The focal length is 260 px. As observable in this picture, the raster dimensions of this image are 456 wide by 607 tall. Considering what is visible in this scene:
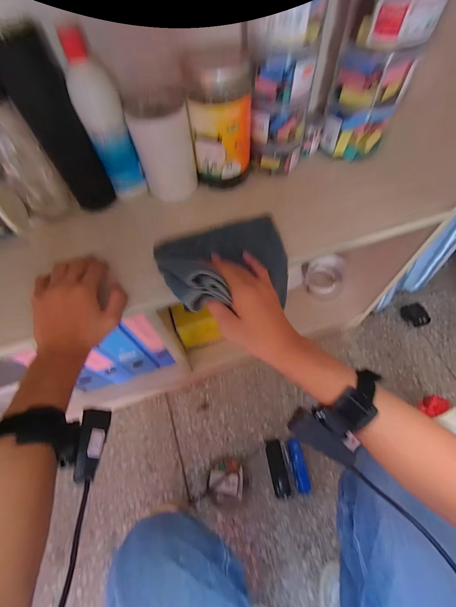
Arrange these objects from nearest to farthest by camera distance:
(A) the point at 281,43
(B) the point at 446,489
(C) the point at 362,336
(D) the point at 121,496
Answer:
(B) the point at 446,489
(A) the point at 281,43
(D) the point at 121,496
(C) the point at 362,336

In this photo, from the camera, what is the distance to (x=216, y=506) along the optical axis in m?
0.638

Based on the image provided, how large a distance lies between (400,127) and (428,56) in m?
0.099

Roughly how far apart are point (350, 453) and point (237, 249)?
0.934ft

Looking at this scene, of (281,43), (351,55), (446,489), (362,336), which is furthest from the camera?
(362,336)

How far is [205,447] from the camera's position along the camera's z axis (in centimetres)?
70.0

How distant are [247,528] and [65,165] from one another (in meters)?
0.832

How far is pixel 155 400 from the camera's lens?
2.475 feet

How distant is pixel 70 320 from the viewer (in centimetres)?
32.2

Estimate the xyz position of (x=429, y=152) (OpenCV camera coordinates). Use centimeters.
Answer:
(35.7, -26.7, 47.0)

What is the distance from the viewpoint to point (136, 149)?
416 mm

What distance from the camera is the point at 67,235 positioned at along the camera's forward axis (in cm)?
53.5

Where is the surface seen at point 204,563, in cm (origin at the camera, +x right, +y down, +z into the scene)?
(-3.3, 36.4, 37.0)

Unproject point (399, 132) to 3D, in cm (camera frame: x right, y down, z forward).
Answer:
(31.3, -31.1, 48.2)

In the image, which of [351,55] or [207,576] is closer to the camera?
[207,576]

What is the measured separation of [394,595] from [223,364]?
1.792ft

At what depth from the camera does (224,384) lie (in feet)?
2.542

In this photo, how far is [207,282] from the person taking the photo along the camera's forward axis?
0.277 meters

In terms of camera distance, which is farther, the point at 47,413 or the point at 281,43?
the point at 281,43

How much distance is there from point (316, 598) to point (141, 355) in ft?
2.110

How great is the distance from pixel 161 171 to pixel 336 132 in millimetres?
316

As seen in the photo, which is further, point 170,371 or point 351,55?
point 170,371

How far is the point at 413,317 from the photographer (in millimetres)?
846
